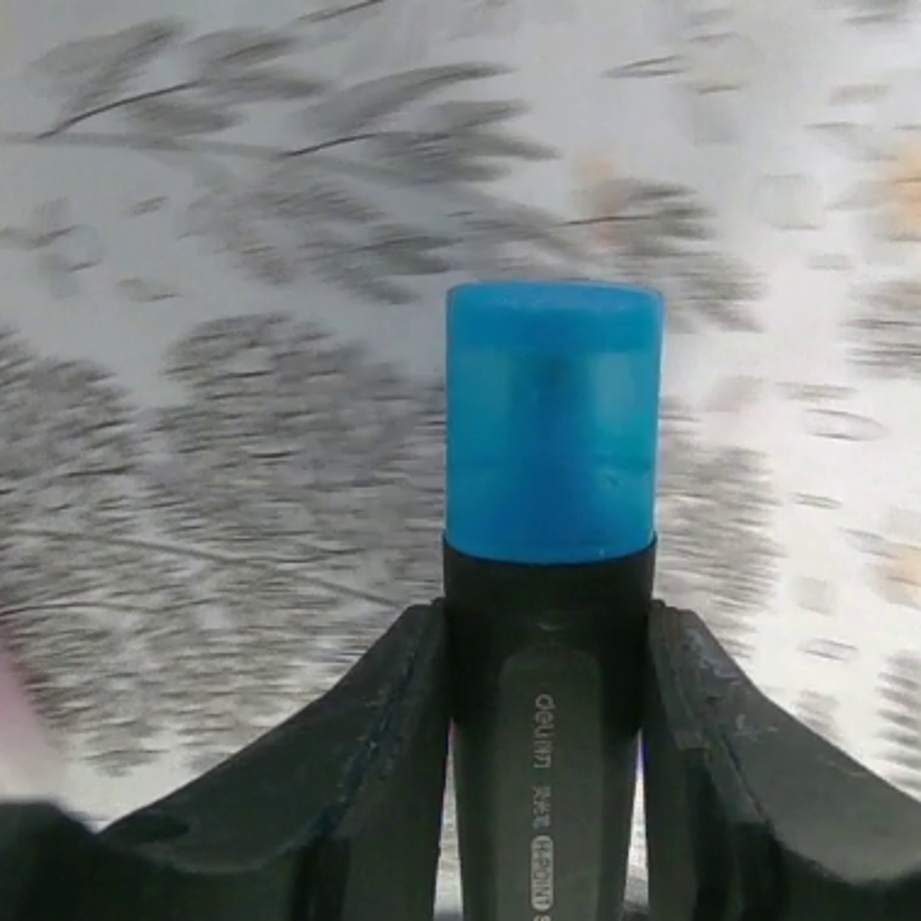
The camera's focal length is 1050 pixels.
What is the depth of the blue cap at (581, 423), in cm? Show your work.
Actual size ≈ 2.5 cm
Endpoints: (447, 423), (656, 423)
Size in the image = 656 − 447 = 209 px
Distance from the camera = focal length × actual size / size in the image = 1050 × 2.5 / 209 = 12.6 cm
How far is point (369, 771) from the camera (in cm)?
8.6
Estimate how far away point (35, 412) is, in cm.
15.5
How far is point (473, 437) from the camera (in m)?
0.125
